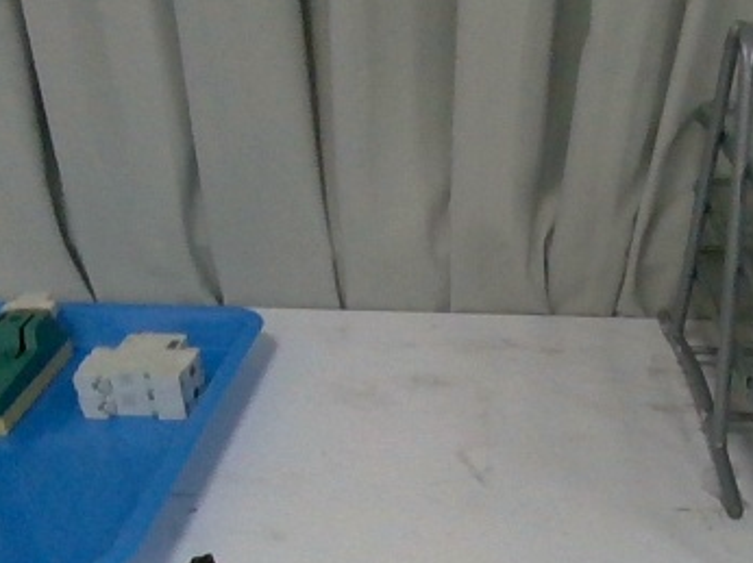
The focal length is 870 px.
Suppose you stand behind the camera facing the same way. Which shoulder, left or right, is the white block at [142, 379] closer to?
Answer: left
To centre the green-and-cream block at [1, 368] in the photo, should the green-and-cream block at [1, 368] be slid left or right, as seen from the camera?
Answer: right
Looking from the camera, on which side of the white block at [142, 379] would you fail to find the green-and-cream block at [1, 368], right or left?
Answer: right
